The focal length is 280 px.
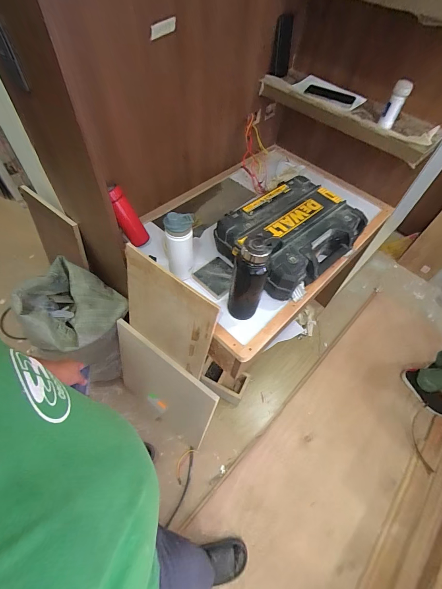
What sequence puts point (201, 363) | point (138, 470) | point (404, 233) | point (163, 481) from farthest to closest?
point (404, 233)
point (163, 481)
point (201, 363)
point (138, 470)

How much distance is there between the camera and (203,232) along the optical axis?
1.005 metres

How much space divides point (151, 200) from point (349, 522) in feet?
5.391

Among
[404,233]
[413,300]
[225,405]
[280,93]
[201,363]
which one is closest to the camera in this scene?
[201,363]

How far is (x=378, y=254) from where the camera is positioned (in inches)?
76.61

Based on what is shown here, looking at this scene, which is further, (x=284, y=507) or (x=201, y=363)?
(x=284, y=507)

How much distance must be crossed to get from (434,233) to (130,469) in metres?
2.046

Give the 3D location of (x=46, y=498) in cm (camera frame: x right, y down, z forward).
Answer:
(-12.6, 14.8, 20.6)

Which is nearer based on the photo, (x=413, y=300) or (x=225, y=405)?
(x=225, y=405)

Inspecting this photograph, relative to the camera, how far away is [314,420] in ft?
4.275

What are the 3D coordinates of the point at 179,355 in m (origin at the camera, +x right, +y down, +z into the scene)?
(-0.136, 0.196, 0.919)

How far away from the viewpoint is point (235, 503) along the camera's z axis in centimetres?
113.3

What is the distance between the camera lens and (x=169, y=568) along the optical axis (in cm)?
49.7

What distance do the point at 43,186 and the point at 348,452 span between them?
1797mm

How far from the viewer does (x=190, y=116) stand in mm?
1169

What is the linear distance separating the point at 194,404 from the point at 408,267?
163.4 cm

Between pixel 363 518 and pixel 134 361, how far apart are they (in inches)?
44.50

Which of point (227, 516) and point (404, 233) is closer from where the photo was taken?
point (227, 516)

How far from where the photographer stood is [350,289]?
181.0 centimetres

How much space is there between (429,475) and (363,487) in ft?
0.868

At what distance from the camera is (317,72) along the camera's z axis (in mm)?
1151

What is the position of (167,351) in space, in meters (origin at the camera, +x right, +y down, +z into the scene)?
(-0.180, 0.190, 0.948)

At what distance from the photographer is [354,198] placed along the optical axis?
1167mm
